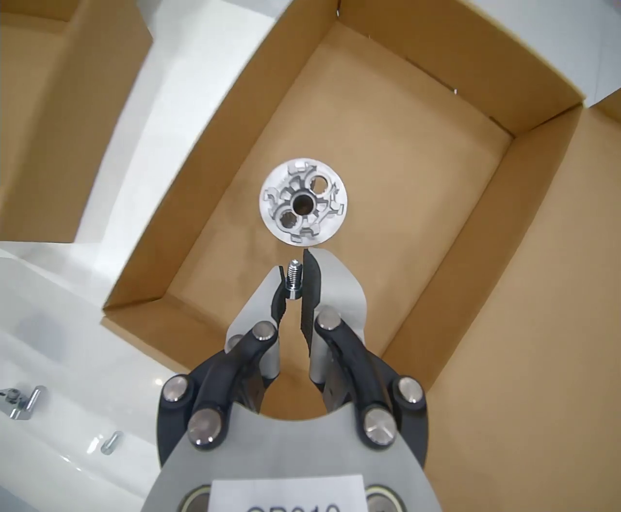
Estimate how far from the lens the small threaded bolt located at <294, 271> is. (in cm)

12 cm

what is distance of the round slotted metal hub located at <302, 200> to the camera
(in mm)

154 mm

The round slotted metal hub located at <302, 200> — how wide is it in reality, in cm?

6 cm

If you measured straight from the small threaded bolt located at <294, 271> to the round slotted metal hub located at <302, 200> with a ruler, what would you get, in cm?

6 cm

